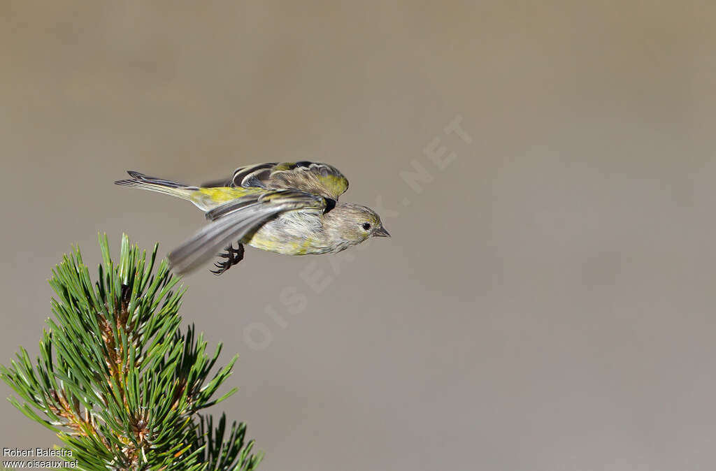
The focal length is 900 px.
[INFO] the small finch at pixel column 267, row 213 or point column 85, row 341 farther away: The small finch at pixel column 267, row 213
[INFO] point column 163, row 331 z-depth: 0.278 metres
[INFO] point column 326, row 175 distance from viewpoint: 0.439 metres
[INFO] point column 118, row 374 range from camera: 0.281 metres
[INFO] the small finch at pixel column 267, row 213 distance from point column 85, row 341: 0.110 metres
